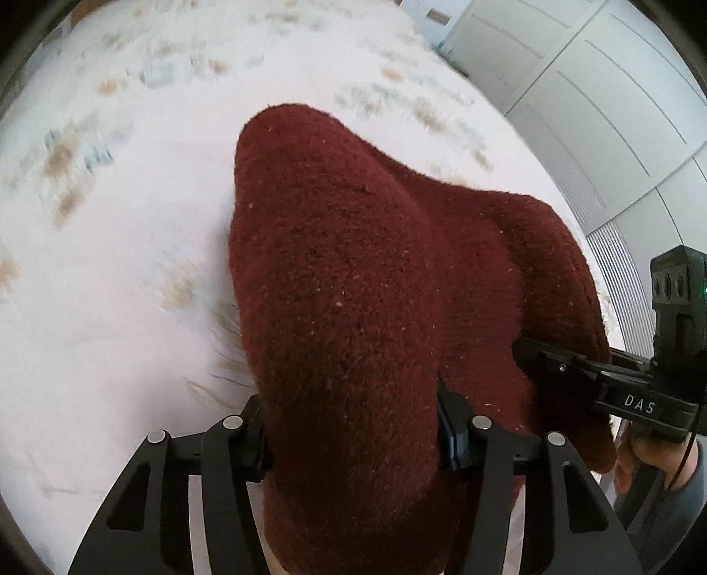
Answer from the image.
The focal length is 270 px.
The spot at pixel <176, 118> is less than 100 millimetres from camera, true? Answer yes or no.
No.
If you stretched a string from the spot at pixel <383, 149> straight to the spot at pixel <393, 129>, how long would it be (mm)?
59
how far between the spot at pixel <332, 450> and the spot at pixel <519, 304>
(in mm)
152
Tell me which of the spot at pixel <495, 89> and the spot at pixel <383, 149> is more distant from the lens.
spot at pixel <495, 89>
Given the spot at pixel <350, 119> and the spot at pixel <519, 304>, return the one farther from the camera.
spot at pixel <350, 119>
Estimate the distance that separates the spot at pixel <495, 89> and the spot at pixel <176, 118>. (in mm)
1724
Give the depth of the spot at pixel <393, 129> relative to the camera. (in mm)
310
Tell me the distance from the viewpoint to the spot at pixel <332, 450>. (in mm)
63
